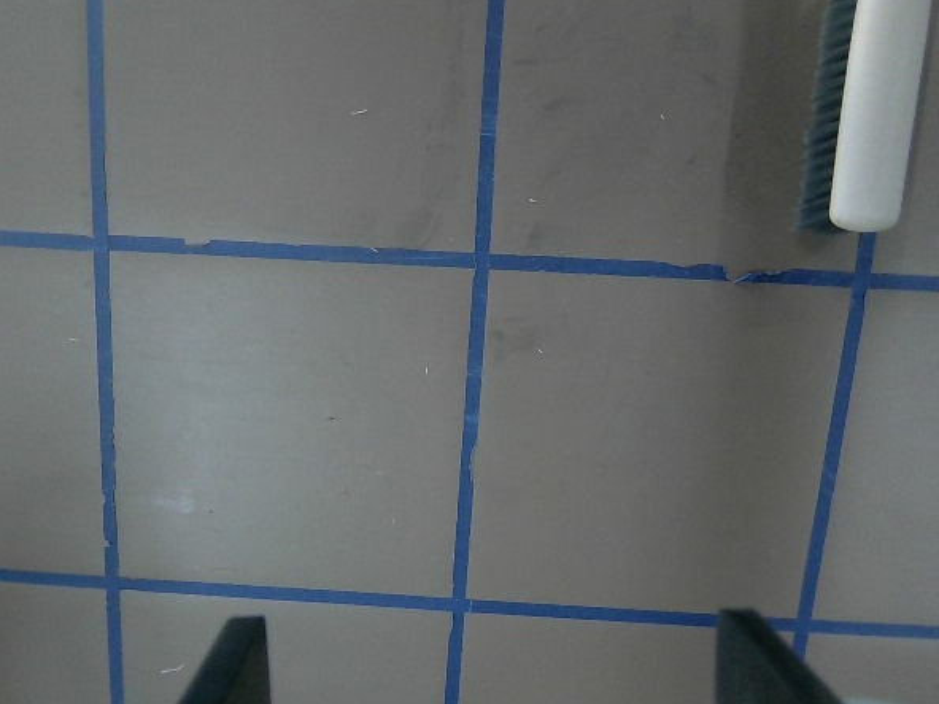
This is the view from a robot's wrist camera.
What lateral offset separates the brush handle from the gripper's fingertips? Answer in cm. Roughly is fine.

Right 22 centimeters

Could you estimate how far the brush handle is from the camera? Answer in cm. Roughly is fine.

Approx. 38 centimeters

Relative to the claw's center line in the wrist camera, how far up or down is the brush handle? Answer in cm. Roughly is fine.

Up 21 centimeters

